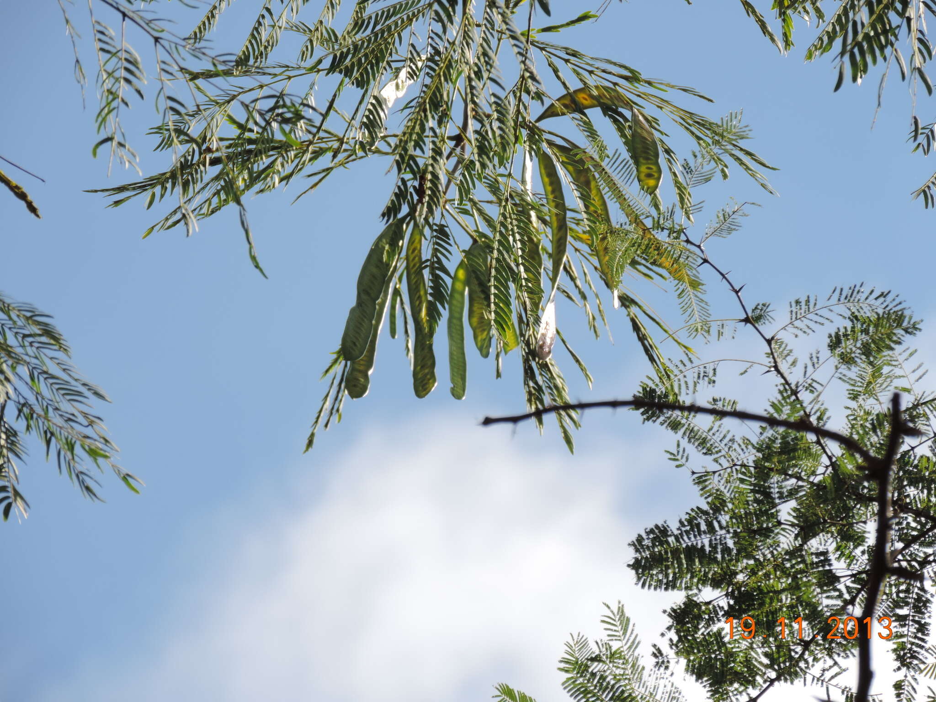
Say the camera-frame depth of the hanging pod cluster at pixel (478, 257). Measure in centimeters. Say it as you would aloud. One hundred centimetres.
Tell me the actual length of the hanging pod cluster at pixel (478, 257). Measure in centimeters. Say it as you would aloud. Thirty-three centimetres.
